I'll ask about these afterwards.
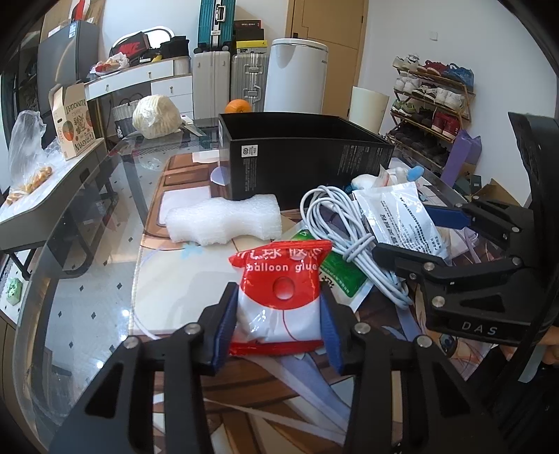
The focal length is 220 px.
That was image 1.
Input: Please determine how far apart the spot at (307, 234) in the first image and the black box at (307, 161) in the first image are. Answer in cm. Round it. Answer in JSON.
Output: {"answer_cm": 7}
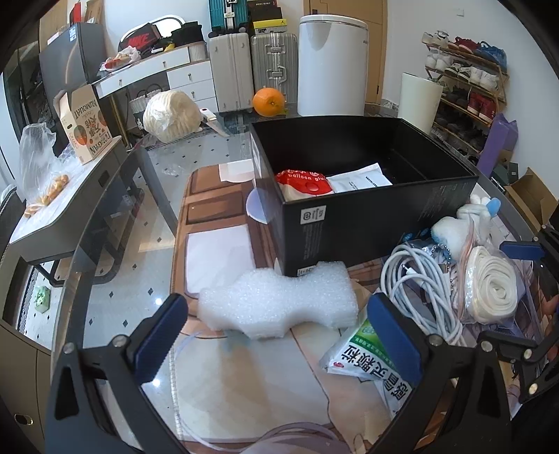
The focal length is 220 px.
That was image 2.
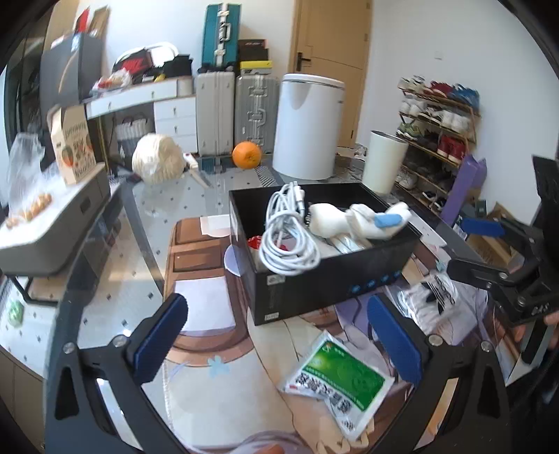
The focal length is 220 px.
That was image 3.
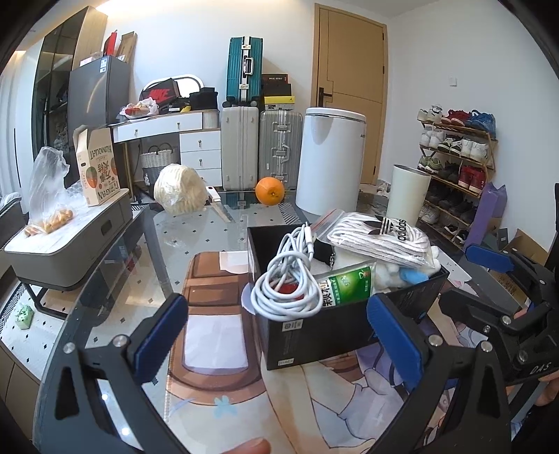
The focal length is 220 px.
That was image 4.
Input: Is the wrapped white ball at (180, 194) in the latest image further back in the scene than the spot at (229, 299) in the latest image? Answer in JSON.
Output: {"answer": true}
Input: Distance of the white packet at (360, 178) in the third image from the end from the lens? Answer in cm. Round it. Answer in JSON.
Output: {"answer_cm": 22}
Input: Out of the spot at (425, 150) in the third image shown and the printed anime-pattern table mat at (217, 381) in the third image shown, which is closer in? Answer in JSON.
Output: {"answer": "printed anime-pattern table mat at (217, 381) in the third image shown"}
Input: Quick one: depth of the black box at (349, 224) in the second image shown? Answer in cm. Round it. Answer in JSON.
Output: {"answer_cm": 12}
